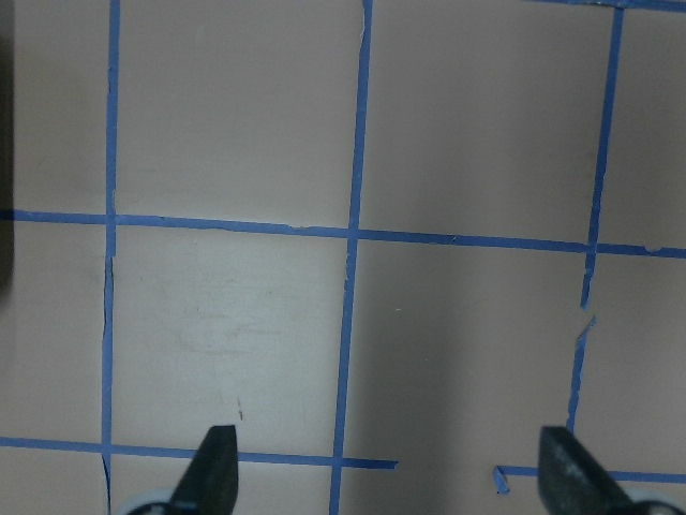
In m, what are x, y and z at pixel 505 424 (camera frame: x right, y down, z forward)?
(0.165, 0.171, 0.515)

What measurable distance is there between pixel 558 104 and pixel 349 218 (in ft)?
0.757

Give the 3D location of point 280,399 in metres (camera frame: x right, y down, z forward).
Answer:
(-0.067, 0.144, 0.510)

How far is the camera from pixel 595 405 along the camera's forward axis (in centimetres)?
51.4

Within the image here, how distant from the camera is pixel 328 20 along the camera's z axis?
0.473 meters

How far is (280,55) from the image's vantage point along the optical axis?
0.475 m

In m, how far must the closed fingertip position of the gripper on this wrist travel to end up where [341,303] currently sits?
0.341

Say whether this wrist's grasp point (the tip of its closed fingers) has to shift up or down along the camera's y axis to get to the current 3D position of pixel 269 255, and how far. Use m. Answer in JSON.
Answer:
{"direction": "up", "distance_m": 0.061}

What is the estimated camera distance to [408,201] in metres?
0.491

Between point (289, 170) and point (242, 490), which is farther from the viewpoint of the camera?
point (242, 490)

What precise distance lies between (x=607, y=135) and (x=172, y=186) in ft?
1.407

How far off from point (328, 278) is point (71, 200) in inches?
10.38

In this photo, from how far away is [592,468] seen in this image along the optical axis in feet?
0.389

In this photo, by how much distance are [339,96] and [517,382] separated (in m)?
0.339

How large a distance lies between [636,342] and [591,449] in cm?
12.1

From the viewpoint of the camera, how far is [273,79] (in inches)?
18.80

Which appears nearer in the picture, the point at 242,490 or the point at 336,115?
the point at 336,115

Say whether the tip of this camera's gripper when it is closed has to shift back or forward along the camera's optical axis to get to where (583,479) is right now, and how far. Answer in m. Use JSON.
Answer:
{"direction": "back", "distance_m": 0.043}

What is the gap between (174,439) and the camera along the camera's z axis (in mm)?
513

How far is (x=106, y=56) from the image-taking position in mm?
474

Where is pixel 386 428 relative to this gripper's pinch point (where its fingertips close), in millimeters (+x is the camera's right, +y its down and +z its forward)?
(29, 117, 354)

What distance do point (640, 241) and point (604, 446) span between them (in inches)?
8.51

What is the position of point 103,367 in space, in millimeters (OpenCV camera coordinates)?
(-246, 110, 504)

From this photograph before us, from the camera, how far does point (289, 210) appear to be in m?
0.491
